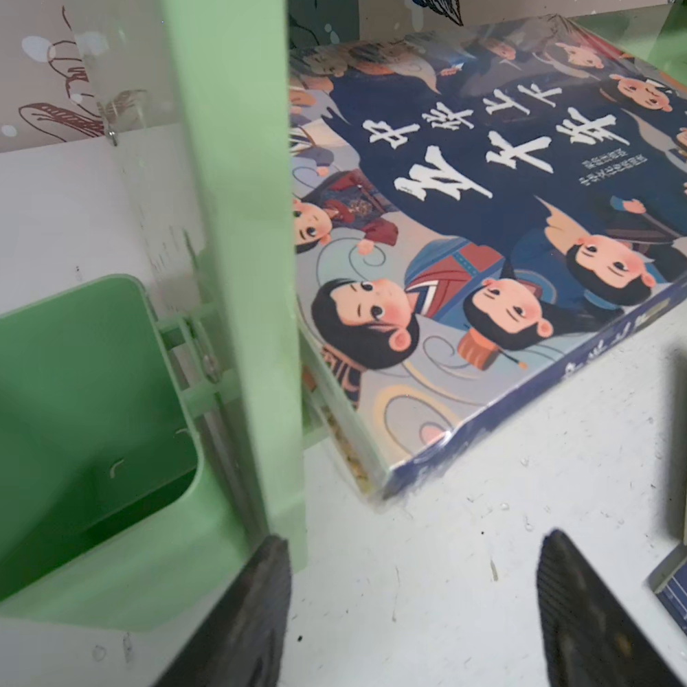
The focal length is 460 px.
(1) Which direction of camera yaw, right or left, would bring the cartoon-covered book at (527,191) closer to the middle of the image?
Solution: right
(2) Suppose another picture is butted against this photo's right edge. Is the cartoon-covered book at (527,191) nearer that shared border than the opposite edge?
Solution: yes
